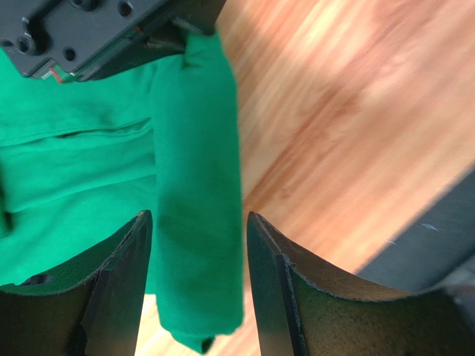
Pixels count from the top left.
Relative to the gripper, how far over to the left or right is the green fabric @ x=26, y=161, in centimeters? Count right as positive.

-12.4

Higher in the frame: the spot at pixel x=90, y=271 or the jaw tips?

the jaw tips

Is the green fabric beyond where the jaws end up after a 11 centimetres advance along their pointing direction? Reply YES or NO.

NO

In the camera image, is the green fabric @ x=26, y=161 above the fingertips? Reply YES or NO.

YES

